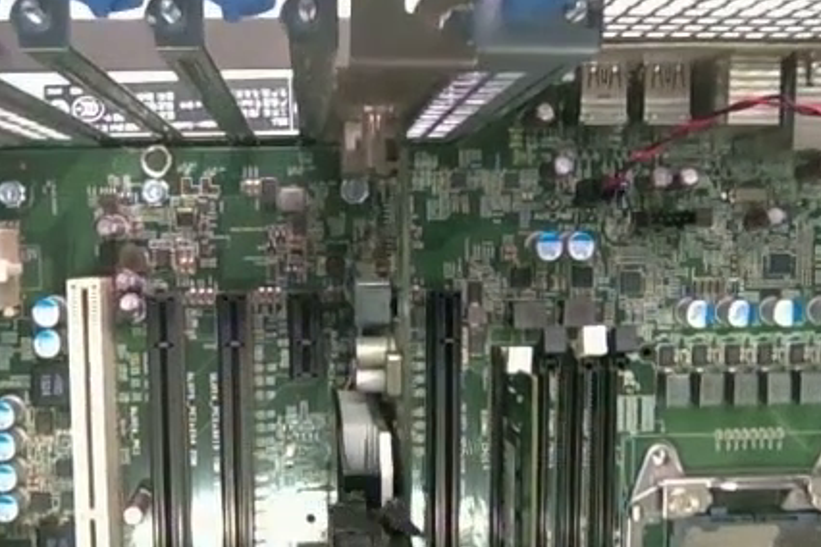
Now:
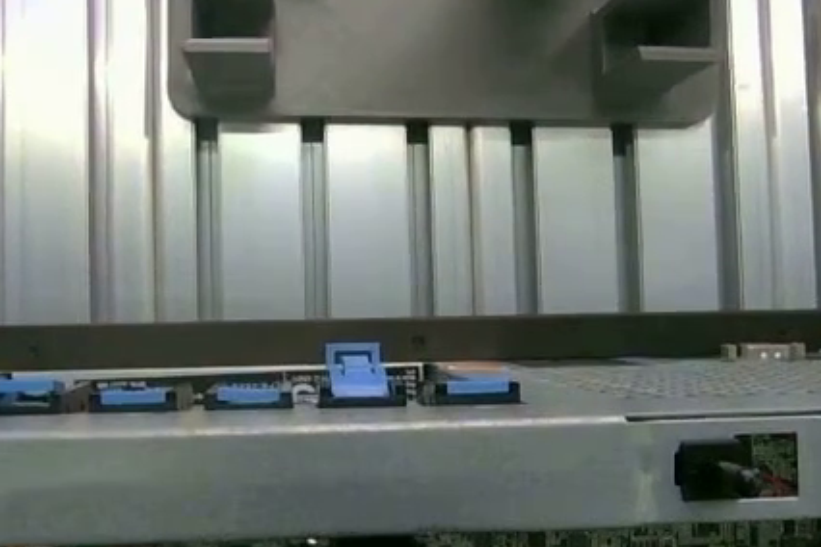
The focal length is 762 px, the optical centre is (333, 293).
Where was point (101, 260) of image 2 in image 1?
out of view
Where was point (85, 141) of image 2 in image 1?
out of view
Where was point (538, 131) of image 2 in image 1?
out of view
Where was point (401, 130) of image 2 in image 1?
out of view
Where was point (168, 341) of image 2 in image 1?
hidden
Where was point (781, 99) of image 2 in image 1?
out of view
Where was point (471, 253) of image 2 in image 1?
out of view
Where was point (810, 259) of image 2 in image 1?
out of view
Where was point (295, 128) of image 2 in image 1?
out of view
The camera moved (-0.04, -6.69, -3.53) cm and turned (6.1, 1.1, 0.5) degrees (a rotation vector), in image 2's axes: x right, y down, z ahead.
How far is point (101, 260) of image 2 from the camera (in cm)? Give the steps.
In image 1: out of view, so can't triangulate
Depth by eye ≈ 28.1 cm
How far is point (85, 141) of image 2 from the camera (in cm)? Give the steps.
In image 1: out of view, so can't triangulate
Depth by eye ≈ 28.3 cm
